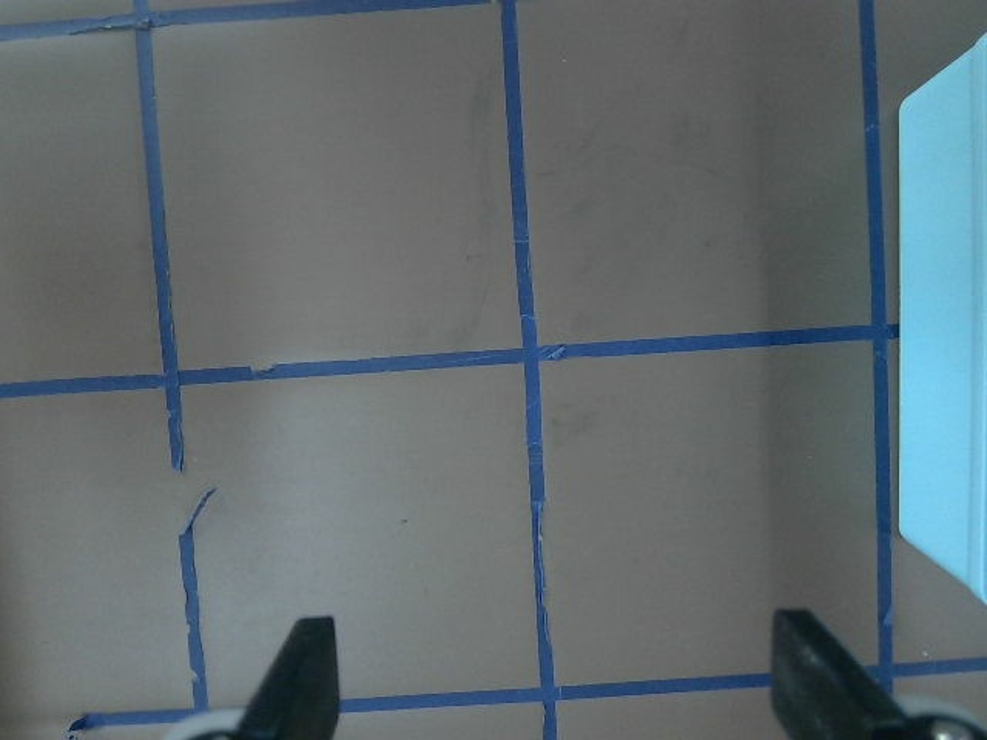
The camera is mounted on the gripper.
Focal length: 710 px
Q: Along the tool's pointing axis, how far past the tip is the blue bin at pixel (x=944, y=307) in centimetres?
A: The fingertips would draw even with the blue bin at pixel (x=944, y=307) after a forward move of 27.3 centimeters.
Q: From the gripper's perspective, how far above or below its aim is the blue bin at pixel (x=944, y=307) in centimetres?
A: For the arm to point straight at the blue bin at pixel (x=944, y=307), its up/down shift in the gripper's own frame is 7.1 centimeters up.
Q: Quick one: lateral offset from the jaws to the blue bin at pixel (x=944, y=307) in centimetres?
A: Seen from the wrist camera, the blue bin at pixel (x=944, y=307) is offset from the fingertips by 25.5 centimeters right.
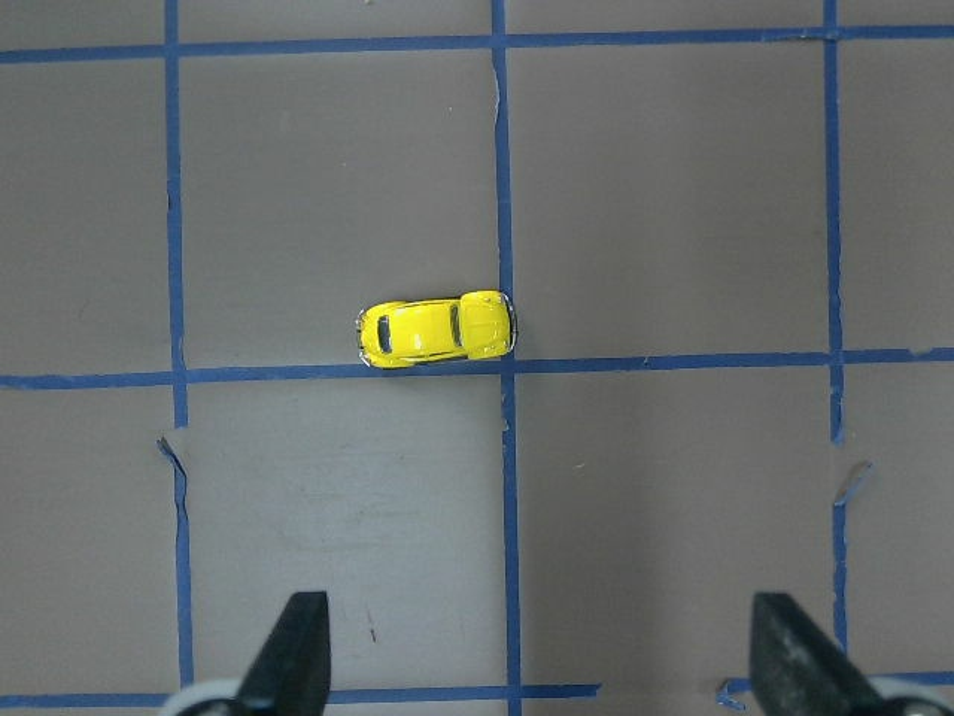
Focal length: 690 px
Q: Along the tool's pointing axis, how far past the tip is the yellow beetle car at pixel (x=437, y=331) in centimetres?
A: The fingertips would draw even with the yellow beetle car at pixel (x=437, y=331) after a forward move of 31.3 centimeters.
Q: From the gripper's perspective, how far above or below its aim is the yellow beetle car at pixel (x=437, y=331) in centimetres?
A: For the arm to point straight at the yellow beetle car at pixel (x=437, y=331), its up/down shift in the gripper's own frame is 4.4 centimeters up.
Q: Quick one: lateral offset from the jaws to the yellow beetle car at pixel (x=437, y=331) in centimetres?
A: Seen from the wrist camera, the yellow beetle car at pixel (x=437, y=331) is offset from the fingertips by 4.2 centimeters left.
